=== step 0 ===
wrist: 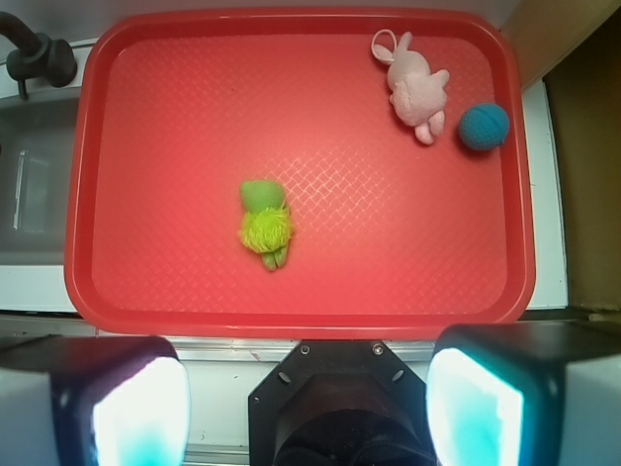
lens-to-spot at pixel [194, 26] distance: 12.2 inches
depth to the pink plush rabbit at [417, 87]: 11.7 inches
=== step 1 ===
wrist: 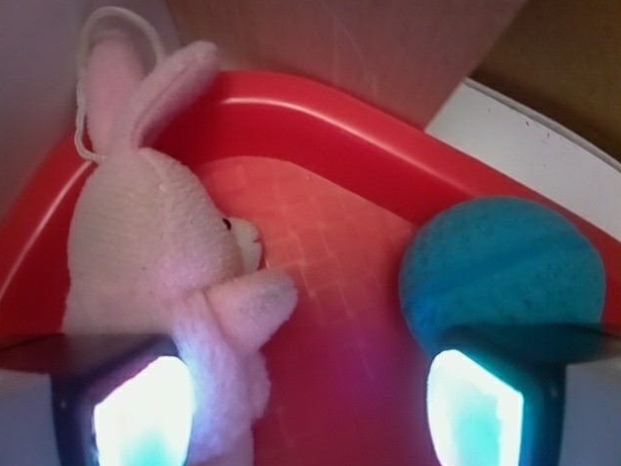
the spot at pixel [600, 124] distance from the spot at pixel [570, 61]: 1.2 inches
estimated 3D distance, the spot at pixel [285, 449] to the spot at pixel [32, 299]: 2.8 inches
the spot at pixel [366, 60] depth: 2.8 inches
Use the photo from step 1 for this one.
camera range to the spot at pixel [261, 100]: 3.1 inches
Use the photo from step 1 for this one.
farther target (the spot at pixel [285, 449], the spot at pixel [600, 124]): the spot at pixel [600, 124]
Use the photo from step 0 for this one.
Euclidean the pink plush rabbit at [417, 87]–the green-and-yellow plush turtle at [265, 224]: 7.3 inches
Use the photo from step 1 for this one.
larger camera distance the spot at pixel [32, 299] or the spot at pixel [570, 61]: the spot at pixel [570, 61]
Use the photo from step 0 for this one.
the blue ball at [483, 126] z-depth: 11.4 inches
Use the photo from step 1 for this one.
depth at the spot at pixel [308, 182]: 3.6 inches
